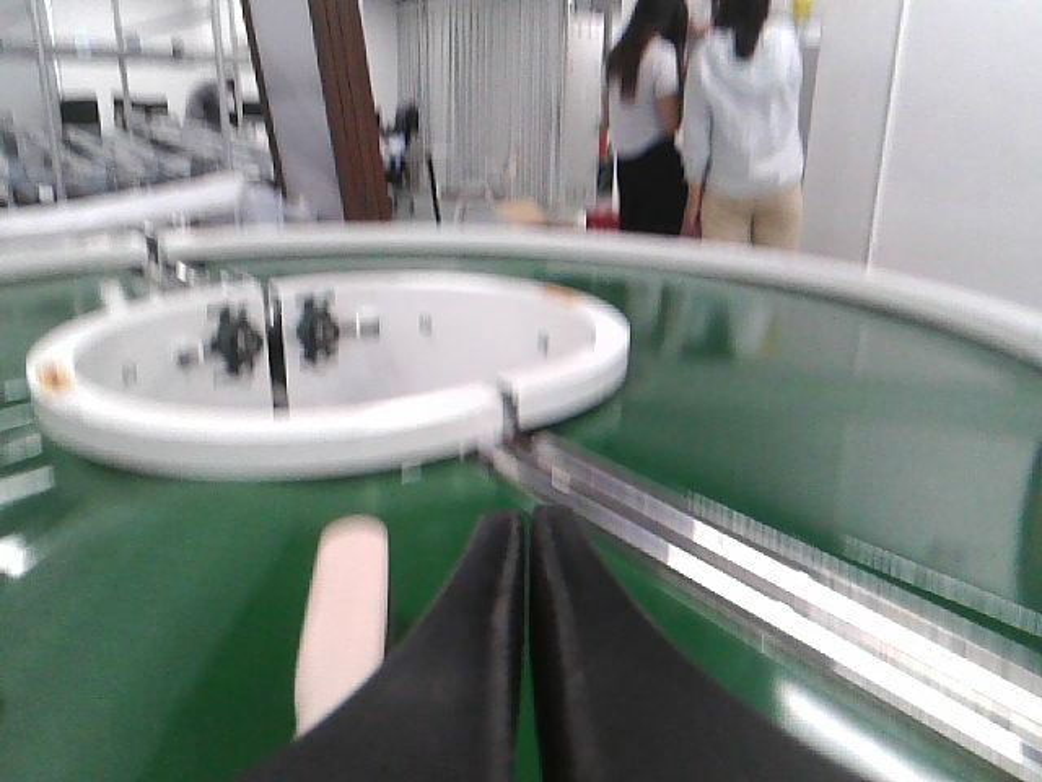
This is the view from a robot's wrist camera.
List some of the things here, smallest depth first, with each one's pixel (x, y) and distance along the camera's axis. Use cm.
1. metal rail: [972, 686]; 41.6 cm
2. black plastic part: [235, 339]; 103.9 cm
3. black plastic part: [318, 331]; 111.7 cm

